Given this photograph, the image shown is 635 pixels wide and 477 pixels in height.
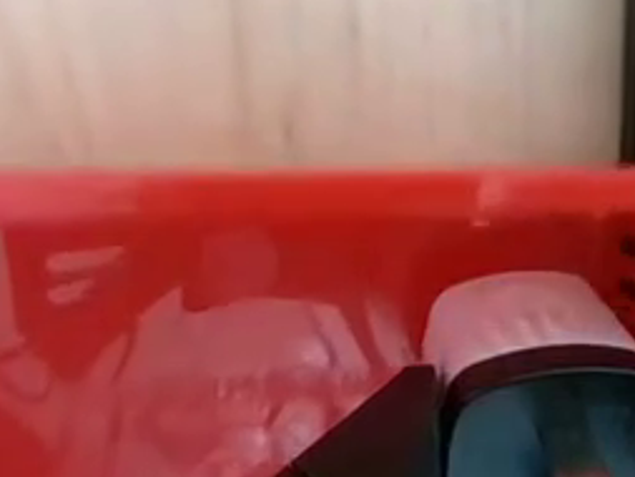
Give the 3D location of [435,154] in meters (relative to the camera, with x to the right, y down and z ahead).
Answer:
(0.019, -0.013, 0.129)

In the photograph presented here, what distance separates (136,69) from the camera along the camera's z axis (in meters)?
0.125

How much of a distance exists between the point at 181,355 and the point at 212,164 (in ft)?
0.101

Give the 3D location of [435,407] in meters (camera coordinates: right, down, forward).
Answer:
(0.014, 0.020, 0.094)

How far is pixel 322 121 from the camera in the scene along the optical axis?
5.03 inches

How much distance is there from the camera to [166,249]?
0.425ft

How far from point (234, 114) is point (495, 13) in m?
0.043

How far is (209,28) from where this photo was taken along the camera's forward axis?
4.88 inches

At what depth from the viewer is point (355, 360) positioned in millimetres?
136

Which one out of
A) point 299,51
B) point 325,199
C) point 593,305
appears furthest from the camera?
point 299,51

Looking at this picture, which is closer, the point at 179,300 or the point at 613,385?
the point at 613,385

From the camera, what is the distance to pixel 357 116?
0.128m

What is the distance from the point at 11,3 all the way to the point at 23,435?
0.214 ft

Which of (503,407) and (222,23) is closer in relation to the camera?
(503,407)

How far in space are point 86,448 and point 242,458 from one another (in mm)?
24

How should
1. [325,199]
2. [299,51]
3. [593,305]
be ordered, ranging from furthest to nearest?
[299,51] > [593,305] > [325,199]

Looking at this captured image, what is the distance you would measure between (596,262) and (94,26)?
8.4cm

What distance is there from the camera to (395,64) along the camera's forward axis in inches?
4.96

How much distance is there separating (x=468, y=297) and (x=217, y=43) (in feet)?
0.171

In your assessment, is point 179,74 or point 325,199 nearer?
point 325,199

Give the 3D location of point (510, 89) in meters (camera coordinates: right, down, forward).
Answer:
(0.031, -0.024, 0.127)

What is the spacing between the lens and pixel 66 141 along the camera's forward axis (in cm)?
12.7

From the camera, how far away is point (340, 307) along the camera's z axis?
133 mm
